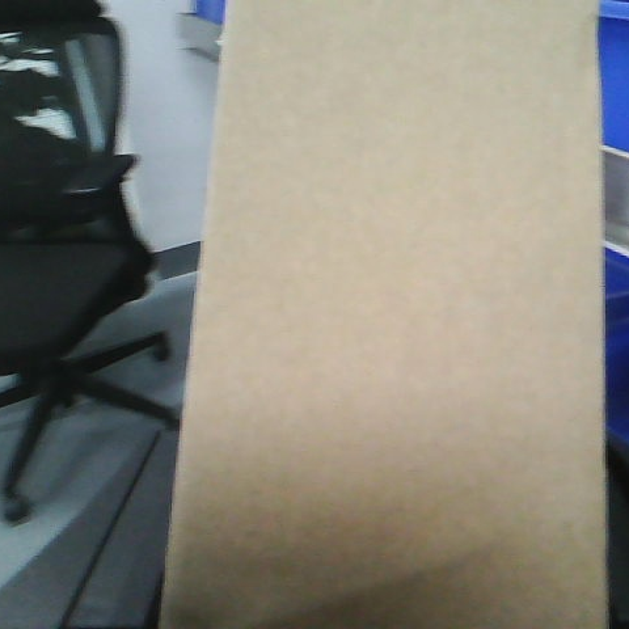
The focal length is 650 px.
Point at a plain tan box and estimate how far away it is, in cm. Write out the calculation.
Location: (399, 328)
Edge pixels: (194, 314), (603, 314)
Size in pixels = 603 − 194 = 409 px
Actual size ≈ 5.0 cm
Depth = focal length × actual size / size in pixels = 650 × 5.0 / 409 = 7.9 cm
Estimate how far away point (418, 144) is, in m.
0.081
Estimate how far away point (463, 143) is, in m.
0.081
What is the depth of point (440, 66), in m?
0.083
